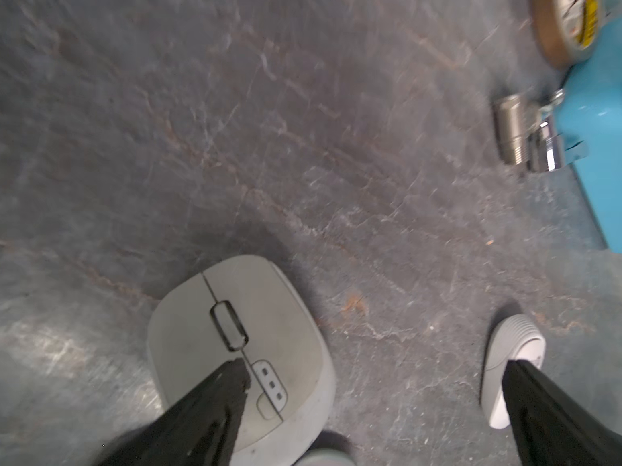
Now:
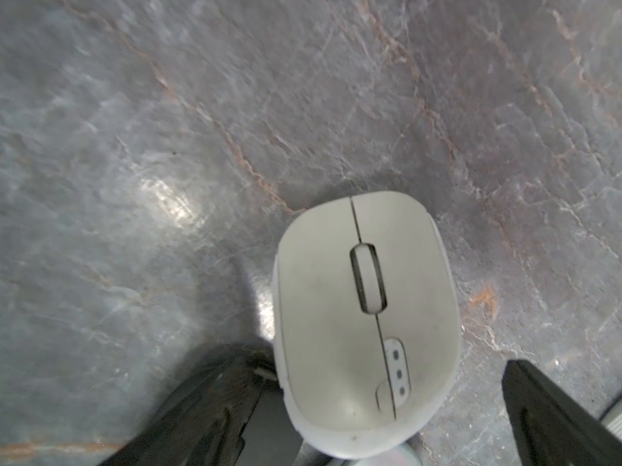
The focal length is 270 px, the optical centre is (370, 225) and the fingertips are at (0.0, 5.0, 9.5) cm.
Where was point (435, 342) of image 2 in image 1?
[298, 350]
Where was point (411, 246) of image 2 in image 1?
[259, 289]
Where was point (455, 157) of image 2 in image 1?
[286, 214]
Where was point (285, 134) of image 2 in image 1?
[134, 245]
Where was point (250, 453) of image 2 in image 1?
out of view
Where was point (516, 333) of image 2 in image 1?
[390, 318]
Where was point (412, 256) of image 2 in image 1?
[262, 296]
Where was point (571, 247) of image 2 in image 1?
[401, 243]
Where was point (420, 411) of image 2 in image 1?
[304, 406]
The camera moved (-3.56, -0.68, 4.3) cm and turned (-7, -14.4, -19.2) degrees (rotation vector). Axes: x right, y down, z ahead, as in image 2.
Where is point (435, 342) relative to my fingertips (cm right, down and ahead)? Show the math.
In image 1: (298, 350)
Lens distortion: small
Without the rotation = (298, 350) rotated by (7, 14.4, 19.2) degrees = (340, 291)
Disparity in x = 340 − 435 = -95 px
Pixels from centre = 340 − 370 = -30 px
Depth = (focal length × move right − pixels from centre × move ahead) / disparity = (270 × (-3.56) − (-30) × 4.3) / (-95) = (-961.2 − (-129)) / (-95) = -832.2 / (-95) = 8.8 cm
Right of the camera ≈ 2.1 cm
Down from the camera ≈ 3.6 cm
From the fingertips = (right, down, depth) − fingertips = (2.1, 3.6, 8.8) − (0.0, 5.0, 9.5) = (2.1, -1.4, -0.7) cm
Between the fingers? maybe
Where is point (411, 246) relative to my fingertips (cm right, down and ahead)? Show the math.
In image 1: (259, 289)
Lens distortion: small
Without the rotation = (259, 289) rotated by (7, 14.4, 19.2) degrees = (324, 226)
Disparity in x = 324 − 411 = -87 px
Pixels from centre = 324 − 370 = -46 px
Depth = (focal length × move right − pixels from centre × move ahead) / disparity = (270 × (-3.56) − (-46) × 4.3) / (-87) = (-961.2 − (-197.8)) / (-87) = -763.4 / (-87) = 8.8 cm
Right of the camera = (x − centre x) × depth / focal length = (411 − 370) × 8.8 / 270 = 1.3 cm
Down from the camera = (y − centre y) × depth / focal length = (246 − 225) × 8.8 / 270 = 0.7 cm
From the fingertips = (right, down, depth) − fingertips = (1.3, 0.7, 8.8) − (0.0, 5.0, 9.5) = (1.3, -4.3, -0.7) cm
Between the fingers? no
